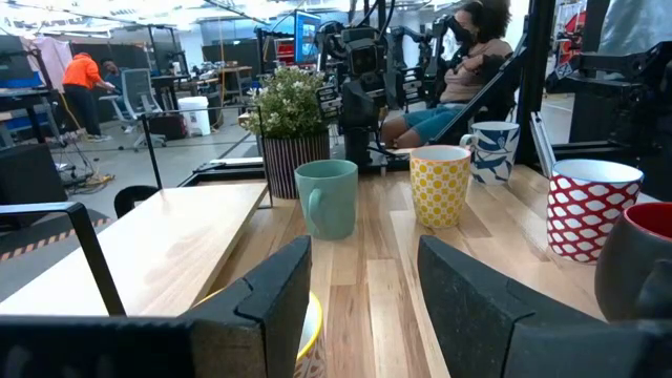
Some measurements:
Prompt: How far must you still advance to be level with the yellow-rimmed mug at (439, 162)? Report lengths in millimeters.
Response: 348 millimeters

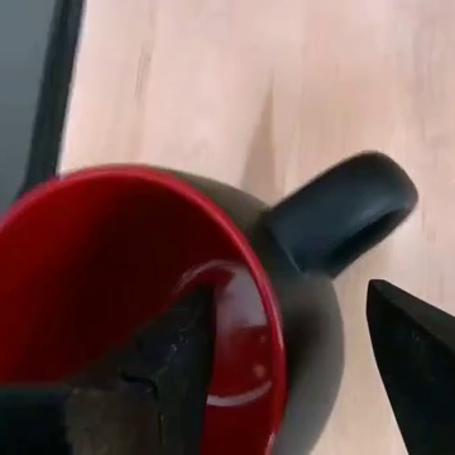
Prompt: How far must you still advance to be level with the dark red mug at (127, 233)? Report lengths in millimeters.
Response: 31 millimeters

